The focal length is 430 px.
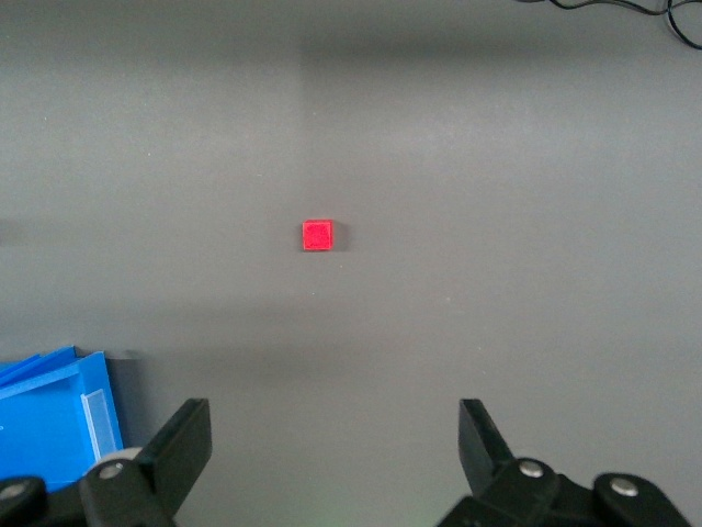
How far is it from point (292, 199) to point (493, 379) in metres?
0.39

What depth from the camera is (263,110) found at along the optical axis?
0.56m

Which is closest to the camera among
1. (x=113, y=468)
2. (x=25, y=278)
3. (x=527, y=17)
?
(x=113, y=468)

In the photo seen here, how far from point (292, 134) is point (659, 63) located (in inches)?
18.69

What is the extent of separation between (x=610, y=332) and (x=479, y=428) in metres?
0.58

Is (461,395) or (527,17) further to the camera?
(461,395)

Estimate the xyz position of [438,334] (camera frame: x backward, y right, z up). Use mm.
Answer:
(-611, 121, -99)

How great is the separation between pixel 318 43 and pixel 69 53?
33.0 cm

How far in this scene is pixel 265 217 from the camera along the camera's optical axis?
588 mm

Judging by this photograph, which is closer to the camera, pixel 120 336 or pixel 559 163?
pixel 559 163

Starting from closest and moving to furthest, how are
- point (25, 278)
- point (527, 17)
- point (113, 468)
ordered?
point (113, 468) < point (527, 17) < point (25, 278)

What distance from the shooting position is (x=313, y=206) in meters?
0.58

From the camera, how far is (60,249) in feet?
2.00

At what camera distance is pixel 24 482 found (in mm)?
104

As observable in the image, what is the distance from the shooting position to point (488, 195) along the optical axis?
570 millimetres

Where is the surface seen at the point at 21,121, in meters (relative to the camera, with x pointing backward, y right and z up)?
(-0.575, -0.454, 0.196)

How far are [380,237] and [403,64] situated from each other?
226mm

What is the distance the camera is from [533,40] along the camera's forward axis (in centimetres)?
52.9

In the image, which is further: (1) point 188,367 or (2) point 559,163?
(1) point 188,367

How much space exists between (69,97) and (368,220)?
0.43m

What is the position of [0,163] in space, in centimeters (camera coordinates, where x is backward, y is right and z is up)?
(-58.7, -49.3, 14.2)

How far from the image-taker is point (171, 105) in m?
0.56

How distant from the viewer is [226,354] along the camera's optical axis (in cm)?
63.0
